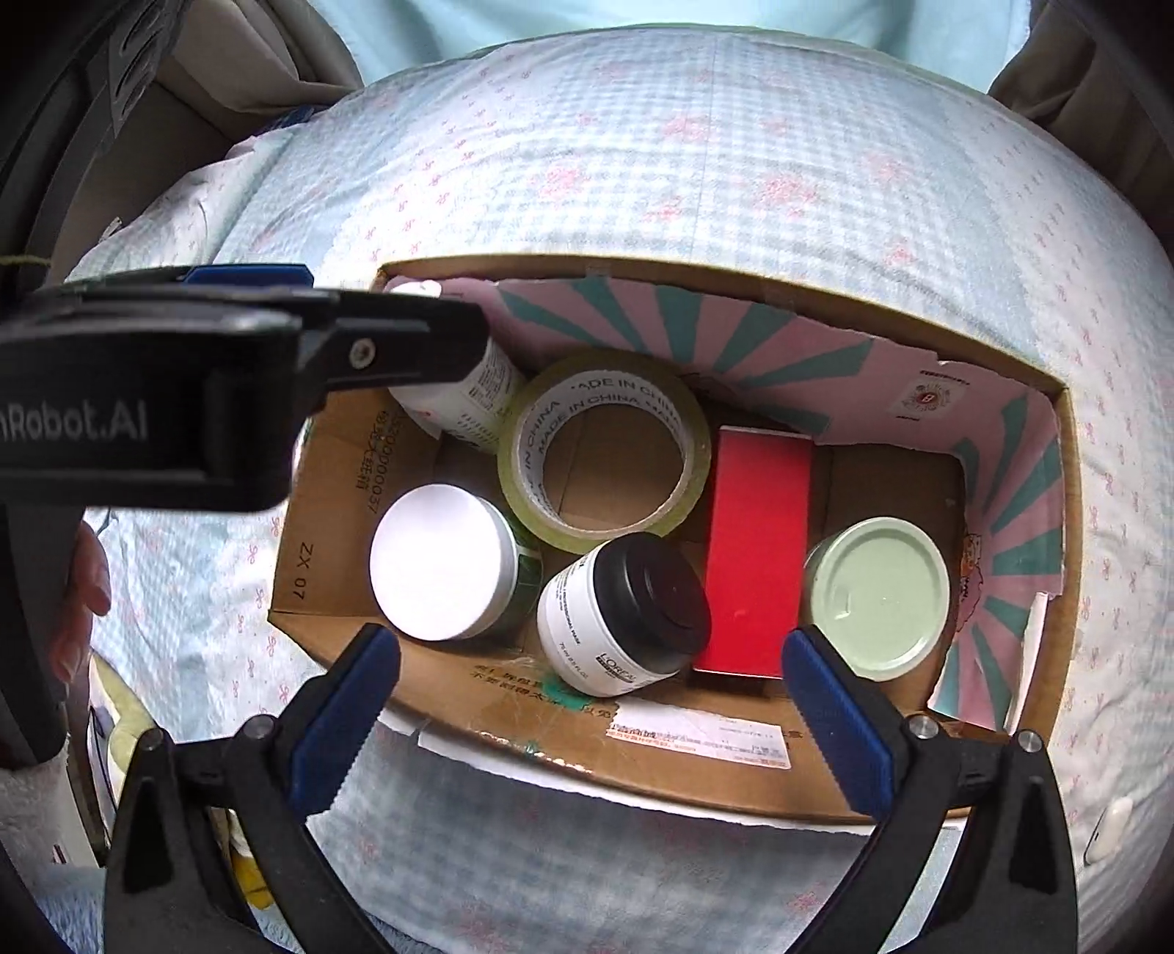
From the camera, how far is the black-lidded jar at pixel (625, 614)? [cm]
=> The camera is 14.2 centimeters from the black-lidded jar at pixel (625, 614).
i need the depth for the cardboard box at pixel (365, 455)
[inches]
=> Depth: 7.7 inches.
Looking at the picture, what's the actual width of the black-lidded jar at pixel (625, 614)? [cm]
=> 6.1 centimeters wide.
